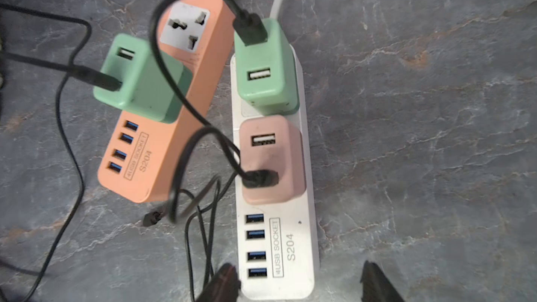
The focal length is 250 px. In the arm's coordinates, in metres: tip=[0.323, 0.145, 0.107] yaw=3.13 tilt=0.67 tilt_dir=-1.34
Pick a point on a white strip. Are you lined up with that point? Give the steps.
White strip: pixel (297, 241)
Going straight down, the gripper lands at: (316, 242)
Error right in the image ≈ -0.012 m
Error up in the image ≈ 0.002 m
Image right, in the arm's axes = (cos(yaw), sin(yaw)) = (cos(3.13), sin(3.13)) = (-1.000, 0.012)
Image up, in the arm's axes = (-sin(yaw), cos(yaw)) = (-0.012, -1.000)
Move = error right × image right + error up × image up = -0.012 × (-1.000, 0.012) + 0.002 × (-0.012, -1.000) = (0.012, -0.002) m
Target = tip + move = (0.323, 0.145) + (0.012, -0.002) = (0.335, 0.143) m
Length of the move = √(0.012² + (-0.002)²) = 0.012 m
Lined up (within 0.02 m)? 0.012 < 0.02, so yes
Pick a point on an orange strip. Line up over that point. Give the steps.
Orange strip: pixel (168, 158)
Going straight down, the gripper lands at: (316, 242)
Error right in the image ≈ -0.111 m
Error up in the image ≈ 0.051 m
Image right, in the arm's axes = (cos(yaw), sin(yaw)) = (cos(3.13), sin(3.13)) = (-1.000, 0.012)
Image up, in the arm's axes = (-sin(yaw), cos(yaw)) = (-0.012, -1.000)
Move = error right × image right + error up × image up = -0.111 × (-1.000, 0.012) + 0.051 × (-0.012, -1.000) = (0.110, -0.052) m
Target = tip + move = (0.323, 0.145) + (0.110, -0.052) = (0.433, 0.093) m
Length of the move = √(0.110² + (-0.052)²) = 0.122 m
Lined up already (within 0.02 m)? 0.122 ≥ 0.02, so no
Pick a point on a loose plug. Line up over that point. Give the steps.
Loose plug: pixel (153, 217)
Going straight down, the gripper lands at: (316, 242)
Error right in the image ≈ -0.131 m
Error up in the image ≈ 0.008 m
Image right, in the arm's axes = (cos(yaw), sin(yaw)) = (cos(3.13), sin(3.13)) = (-1.000, 0.012)
Image up, in the arm's axes = (-sin(yaw), cos(yaw)) = (-0.012, -1.000)
Move = error right × image right + error up × image up = -0.131 × (-1.000, 0.012) + 0.008 × (-0.012, -1.000) = (0.131, -0.010) m
Target = tip + move = (0.323, 0.145) + (0.131, -0.010) = (0.454, 0.135) m
Length of the move = √(0.131² + (-0.010)²) = 0.131 m
Lined up already (within 0.02 m)? 0.131 ≥ 0.02, so no
